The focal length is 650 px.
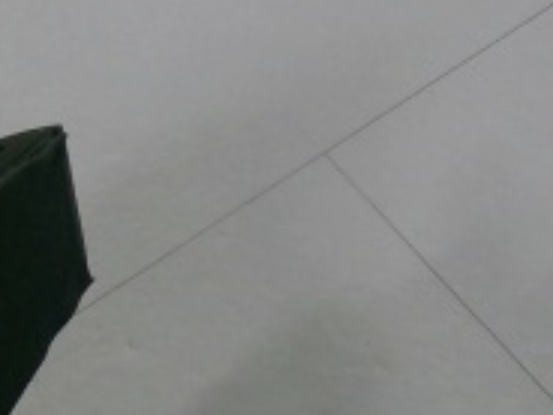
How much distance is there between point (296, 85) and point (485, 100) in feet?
0.17

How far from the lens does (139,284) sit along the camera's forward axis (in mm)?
153

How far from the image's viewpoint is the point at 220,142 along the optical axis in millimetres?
172

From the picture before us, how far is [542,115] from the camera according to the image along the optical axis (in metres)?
0.17

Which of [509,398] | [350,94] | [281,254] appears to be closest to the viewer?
[509,398]

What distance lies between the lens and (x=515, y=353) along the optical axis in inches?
5.39

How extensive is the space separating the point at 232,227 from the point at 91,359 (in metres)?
0.04

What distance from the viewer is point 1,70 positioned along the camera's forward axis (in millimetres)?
195

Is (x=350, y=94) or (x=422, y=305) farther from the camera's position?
(x=350, y=94)

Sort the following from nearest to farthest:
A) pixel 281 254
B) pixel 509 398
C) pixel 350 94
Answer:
1. pixel 509 398
2. pixel 281 254
3. pixel 350 94

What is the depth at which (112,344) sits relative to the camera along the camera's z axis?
0.15m

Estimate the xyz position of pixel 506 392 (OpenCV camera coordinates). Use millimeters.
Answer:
(48, 39, 133)

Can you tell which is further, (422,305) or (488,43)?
(488,43)

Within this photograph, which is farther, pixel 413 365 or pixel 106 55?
pixel 106 55

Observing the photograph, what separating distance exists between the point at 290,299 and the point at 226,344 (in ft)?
0.06

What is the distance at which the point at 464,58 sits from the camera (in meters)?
0.18

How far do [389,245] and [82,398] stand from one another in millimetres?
76

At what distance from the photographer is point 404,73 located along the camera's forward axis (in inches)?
7.01

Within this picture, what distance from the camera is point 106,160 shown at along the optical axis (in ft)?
0.57

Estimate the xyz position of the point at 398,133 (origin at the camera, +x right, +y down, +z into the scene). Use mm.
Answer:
(32, -19, 168)

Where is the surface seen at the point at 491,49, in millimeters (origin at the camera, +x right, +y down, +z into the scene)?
(60, -44, 180)

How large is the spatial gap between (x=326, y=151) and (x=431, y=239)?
3.5cm

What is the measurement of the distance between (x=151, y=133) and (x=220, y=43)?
35mm
